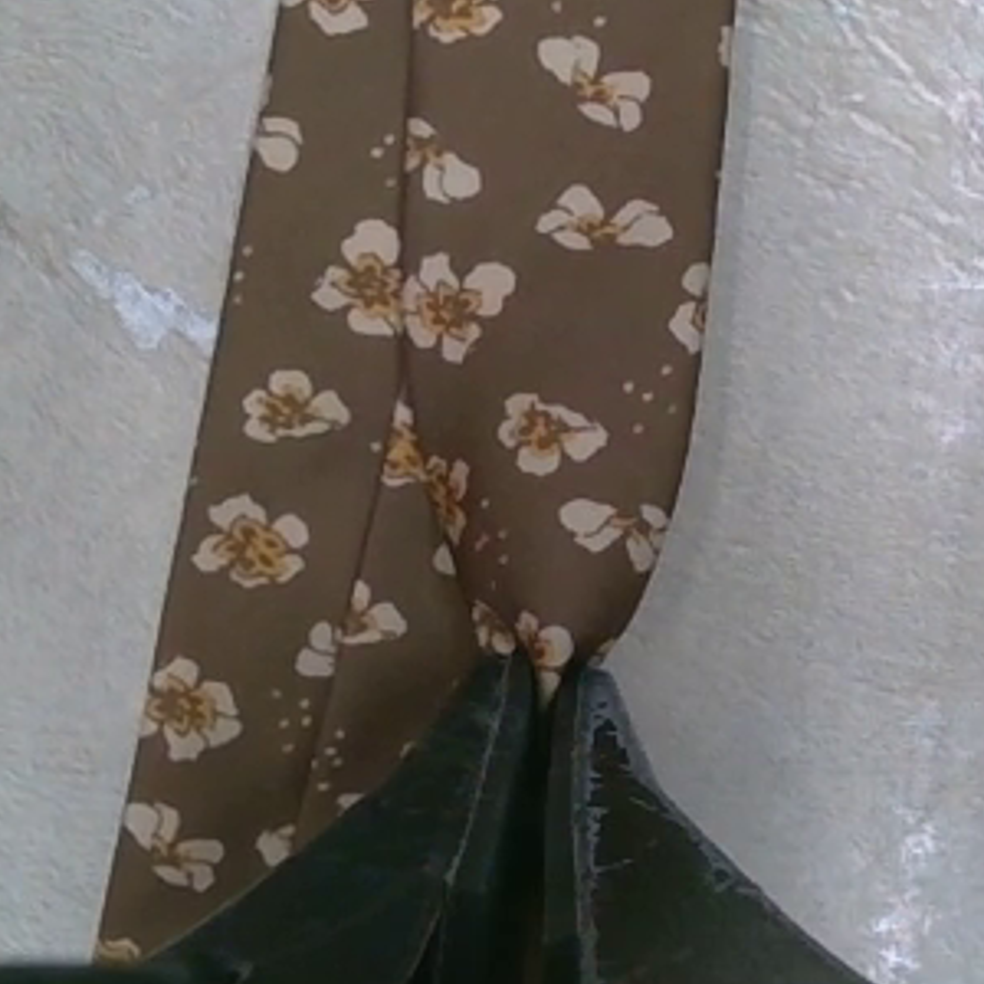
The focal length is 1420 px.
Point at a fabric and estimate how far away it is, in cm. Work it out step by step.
Pixel: (451, 398)
Endpoints: (235, 269), (696, 356)
Apparent size = √((696 - 235)² + (356 - 269)²) = 469 px
True size ≈ 5.1 cm
Distance = focal length × true size / apparent size = 1420 × 5.1 / 469 = 15.4 cm
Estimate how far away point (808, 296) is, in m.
0.16
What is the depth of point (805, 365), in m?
0.16
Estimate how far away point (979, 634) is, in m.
0.17
